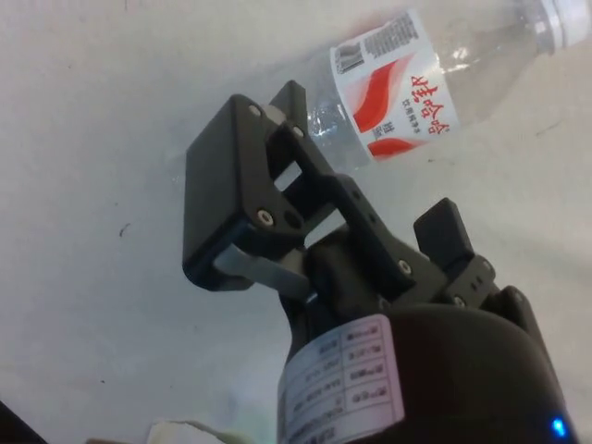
- What depth would a depth sensor at the camera report for the spot at pixel (246, 84)? I need it in meters.
- About 0.335 meters.
- What depth would a depth sensor at the camera report for the spot at pixel (413, 21)? I need it in meters.
- About 0.276 meters.
- What depth would a depth sensor at the camera report for the spot at pixel (348, 71)? I need it in meters.
- About 0.277 meters.
- What depth would a depth sensor at the camera report for the spot at pixel (52, 272)? I need it in meters.
- About 0.445 meters.
- What depth would a depth sensor at the camera report for the spot at pixel (243, 411)? I need it in meters.
- About 0.590 meters.
- What depth would a depth sensor at the camera report for the spot at pixel (97, 18)? I need it in meters.
- About 0.308 meters.
- Range to the spot at pixel (138, 327)? I need it in meters.
- About 0.495 meters.
- In the actual world, the spot at pixel (97, 18) is how far from the spot at pixel (52, 272)? I need it in meters.
- About 0.219 meters.
